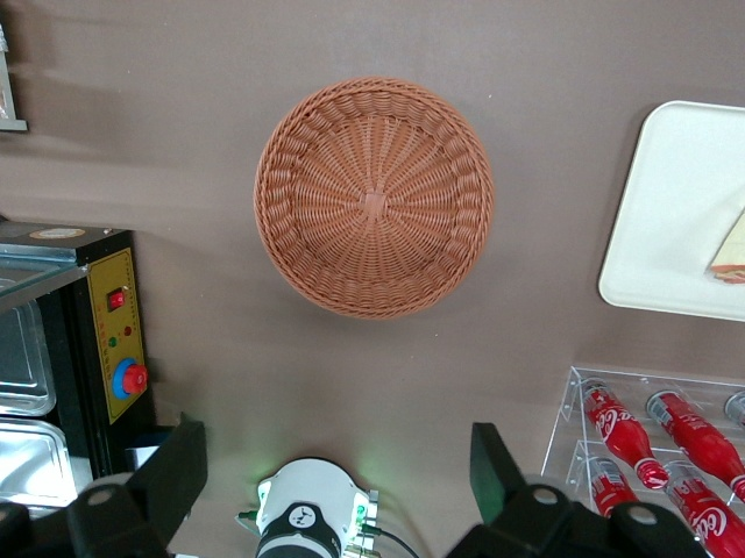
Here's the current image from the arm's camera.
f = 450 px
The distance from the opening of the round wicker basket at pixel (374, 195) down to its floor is 0.04 m.
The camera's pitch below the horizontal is 72°.
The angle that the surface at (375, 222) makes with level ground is 2°.
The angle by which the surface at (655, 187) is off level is 0°.
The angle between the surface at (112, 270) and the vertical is 1°.
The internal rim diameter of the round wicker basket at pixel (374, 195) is 0.28 m.
